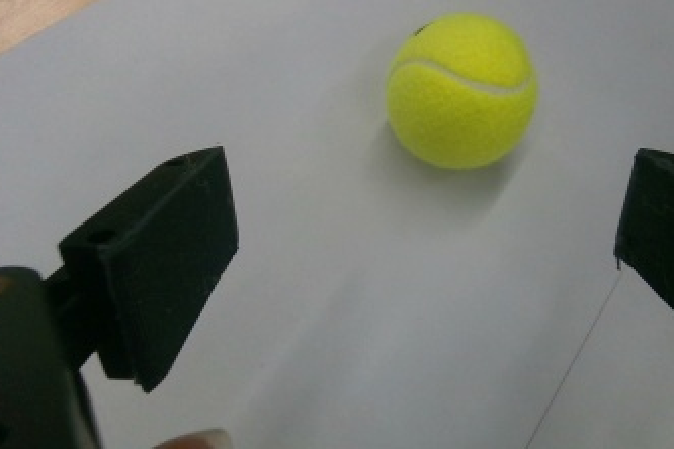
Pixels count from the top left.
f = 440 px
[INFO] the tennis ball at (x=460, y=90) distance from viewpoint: 17 centimeters
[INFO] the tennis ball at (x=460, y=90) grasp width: 6 centimeters
